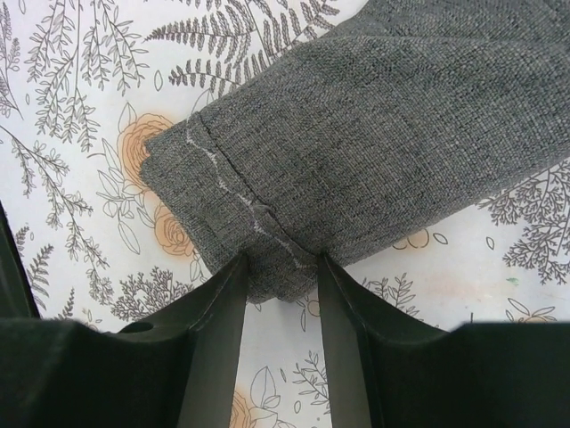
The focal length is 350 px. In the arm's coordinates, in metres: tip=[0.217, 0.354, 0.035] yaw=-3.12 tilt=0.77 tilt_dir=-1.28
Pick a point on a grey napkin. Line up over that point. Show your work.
Grey napkin: pixel (401, 118)
Spot straight below the gripper: (282, 262)
Error right in the picture ≈ 0.045 m
Error up in the picture ≈ 0.057 m
Picture right, in the arm's axes = (cos(yaw), sin(yaw)) = (cos(-3.12), sin(-3.12)) = (-1.000, -0.022)
Picture up, in the arm's axes = (-sin(yaw), cos(yaw)) = (0.022, -1.000)
Move = error right · picture right + error up · picture up = 0.045 · (-1.000, -0.022) + 0.057 · (0.022, -1.000) = (-0.044, -0.058) m
Goal = tip + move = (0.217, 0.354) + (-0.044, -0.058) = (0.173, 0.296) m
Distance to move = √((-0.044)² + (-0.058)²) = 0.073 m
Lined up already (within 0.02 m)? 0.073 ≥ 0.02, so no
